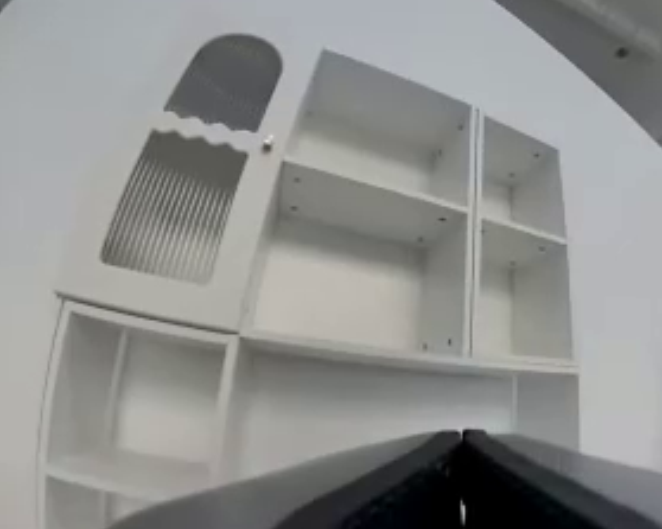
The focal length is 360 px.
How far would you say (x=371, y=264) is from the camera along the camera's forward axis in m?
0.902

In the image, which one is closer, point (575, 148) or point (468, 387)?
point (468, 387)

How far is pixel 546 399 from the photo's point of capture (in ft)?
2.388

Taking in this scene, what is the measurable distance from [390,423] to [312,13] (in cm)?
135.8

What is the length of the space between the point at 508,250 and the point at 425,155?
0.387 meters

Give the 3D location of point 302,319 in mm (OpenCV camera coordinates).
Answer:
(-67, 124, 841)

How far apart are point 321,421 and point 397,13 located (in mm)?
1467

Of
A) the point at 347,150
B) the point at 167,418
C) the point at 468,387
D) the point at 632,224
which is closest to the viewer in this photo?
the point at 167,418

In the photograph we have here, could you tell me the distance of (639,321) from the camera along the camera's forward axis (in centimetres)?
95.2

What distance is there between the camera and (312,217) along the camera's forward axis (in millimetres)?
874

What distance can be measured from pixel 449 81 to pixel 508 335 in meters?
0.925

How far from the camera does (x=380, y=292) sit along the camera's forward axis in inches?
34.82

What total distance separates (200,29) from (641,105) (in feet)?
19.450

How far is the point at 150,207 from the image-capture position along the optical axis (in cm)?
60.4

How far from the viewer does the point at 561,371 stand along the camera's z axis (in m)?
0.637

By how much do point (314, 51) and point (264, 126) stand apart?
9.47 inches

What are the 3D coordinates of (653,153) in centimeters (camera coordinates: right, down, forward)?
(163.6, -61.5, 131.2)

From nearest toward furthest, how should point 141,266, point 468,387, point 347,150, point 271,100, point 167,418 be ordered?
1. point 141,266
2. point 271,100
3. point 167,418
4. point 468,387
5. point 347,150

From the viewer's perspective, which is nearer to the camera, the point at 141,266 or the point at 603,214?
the point at 141,266

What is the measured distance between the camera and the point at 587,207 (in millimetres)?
1080

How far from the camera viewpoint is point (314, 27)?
115.3cm

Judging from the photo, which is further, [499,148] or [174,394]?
[499,148]

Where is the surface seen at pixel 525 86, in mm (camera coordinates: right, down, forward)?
(772, -772, 1253)
